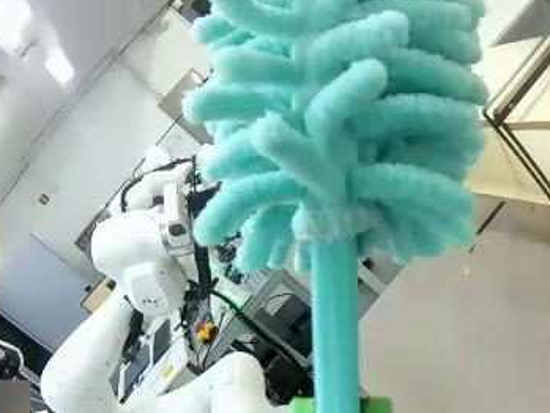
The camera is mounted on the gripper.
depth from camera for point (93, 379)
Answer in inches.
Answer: Around 38.8 in.
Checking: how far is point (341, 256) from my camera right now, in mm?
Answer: Around 125 mm.
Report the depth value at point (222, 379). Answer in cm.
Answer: Point (222, 379) sits about 110.0 cm away.
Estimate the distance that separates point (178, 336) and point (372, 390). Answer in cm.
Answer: Somewhere around 190.9 cm.
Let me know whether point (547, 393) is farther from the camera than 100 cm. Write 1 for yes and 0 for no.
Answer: 0
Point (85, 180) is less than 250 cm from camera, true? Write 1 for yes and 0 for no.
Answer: 0
